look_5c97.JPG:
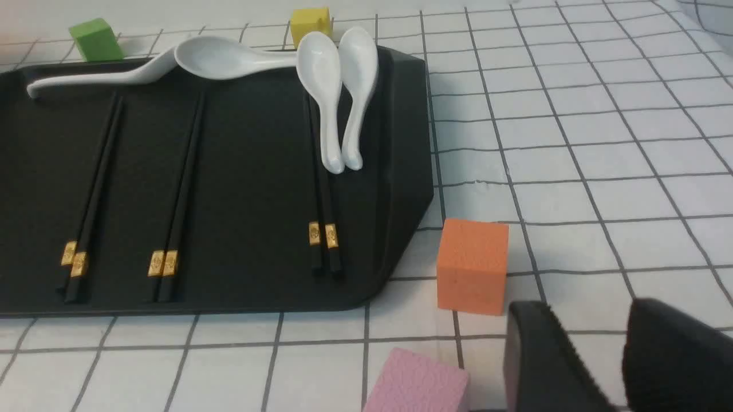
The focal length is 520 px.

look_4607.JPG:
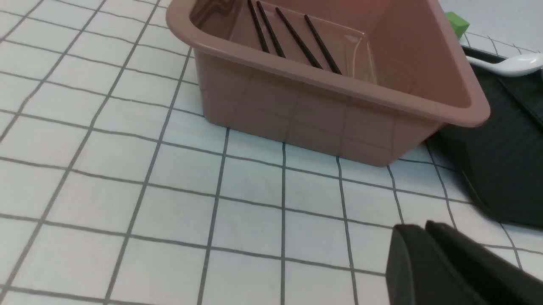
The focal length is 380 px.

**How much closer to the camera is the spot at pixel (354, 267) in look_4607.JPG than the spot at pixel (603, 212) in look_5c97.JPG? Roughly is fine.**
8 cm

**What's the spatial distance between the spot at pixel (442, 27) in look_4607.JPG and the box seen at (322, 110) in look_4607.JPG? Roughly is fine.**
16 cm

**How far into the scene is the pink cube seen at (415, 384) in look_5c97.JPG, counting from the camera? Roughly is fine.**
23 cm

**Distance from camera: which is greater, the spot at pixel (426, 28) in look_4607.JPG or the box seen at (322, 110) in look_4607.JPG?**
the spot at pixel (426, 28) in look_4607.JPG

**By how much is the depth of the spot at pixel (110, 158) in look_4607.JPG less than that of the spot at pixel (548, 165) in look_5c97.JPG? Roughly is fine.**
11 cm

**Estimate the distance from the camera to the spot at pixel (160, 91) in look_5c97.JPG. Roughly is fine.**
49 cm

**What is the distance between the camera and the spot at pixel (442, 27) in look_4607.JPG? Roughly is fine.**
35 cm

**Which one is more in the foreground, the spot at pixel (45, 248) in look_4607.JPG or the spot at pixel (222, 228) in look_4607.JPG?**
the spot at pixel (45, 248) in look_4607.JPG

